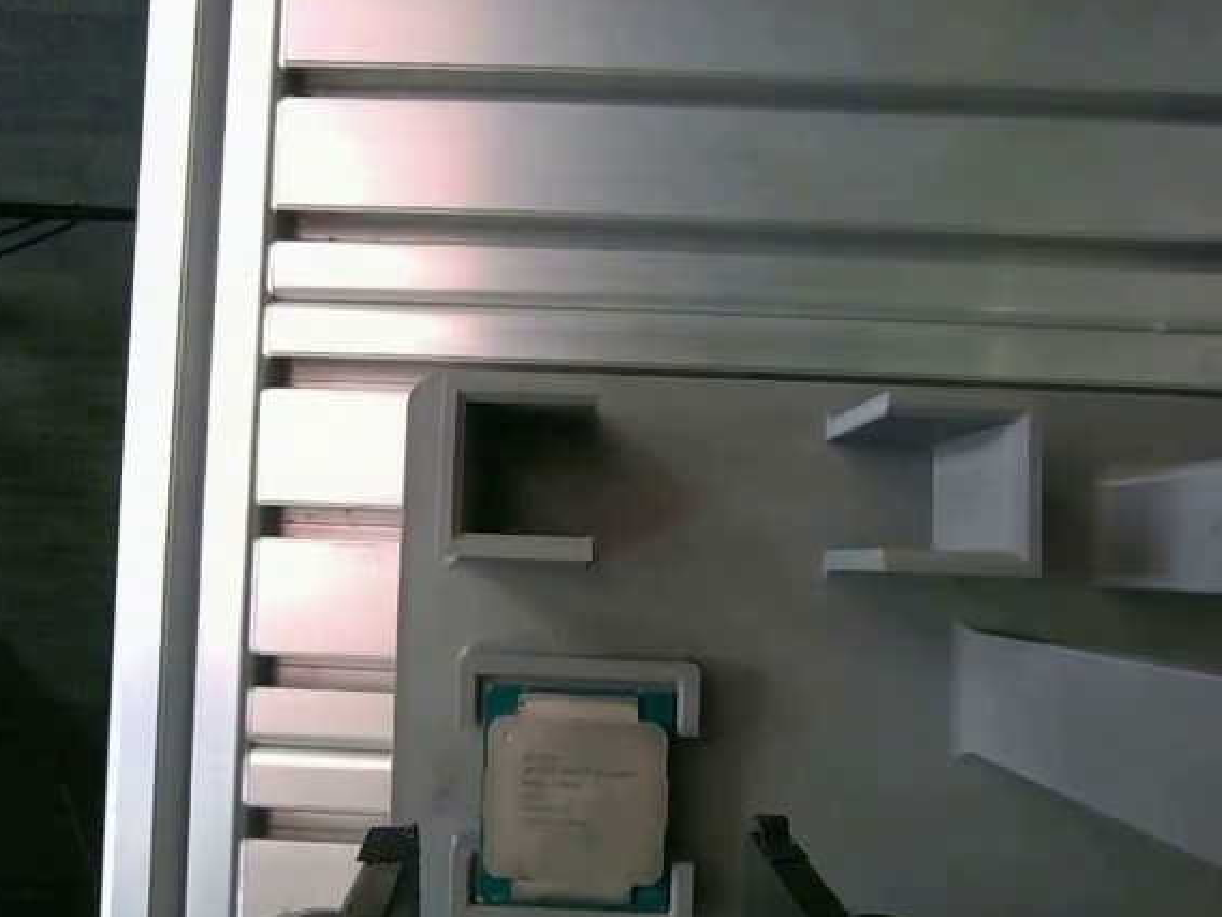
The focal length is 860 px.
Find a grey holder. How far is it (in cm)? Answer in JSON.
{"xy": [1162, 514], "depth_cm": 19.0}
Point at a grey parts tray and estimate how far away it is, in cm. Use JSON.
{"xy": [709, 488], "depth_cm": 21.3}
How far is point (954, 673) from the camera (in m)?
0.209
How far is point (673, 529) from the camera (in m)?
0.212
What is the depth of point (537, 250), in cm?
22.3
